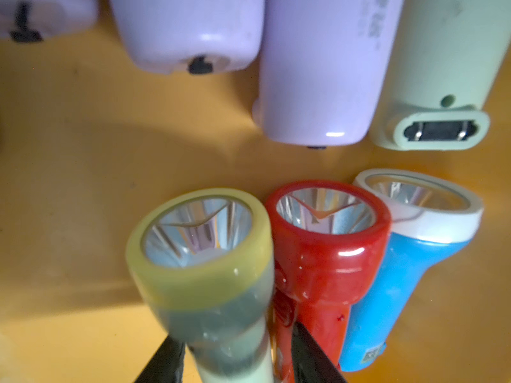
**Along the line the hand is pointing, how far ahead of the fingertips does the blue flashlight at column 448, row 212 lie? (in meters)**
0.008 m in the pointing direction.

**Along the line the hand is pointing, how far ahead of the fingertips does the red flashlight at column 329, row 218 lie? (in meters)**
0.010 m in the pointing direction.

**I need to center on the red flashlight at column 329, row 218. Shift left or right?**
Right!

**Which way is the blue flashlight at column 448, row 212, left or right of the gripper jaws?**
From what I can see, right.

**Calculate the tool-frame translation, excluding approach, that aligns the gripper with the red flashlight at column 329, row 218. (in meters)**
Shift 0.035 m right and 0.046 m up.

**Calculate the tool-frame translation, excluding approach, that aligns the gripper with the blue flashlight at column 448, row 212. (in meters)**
Shift 0.078 m right and 0.050 m up.

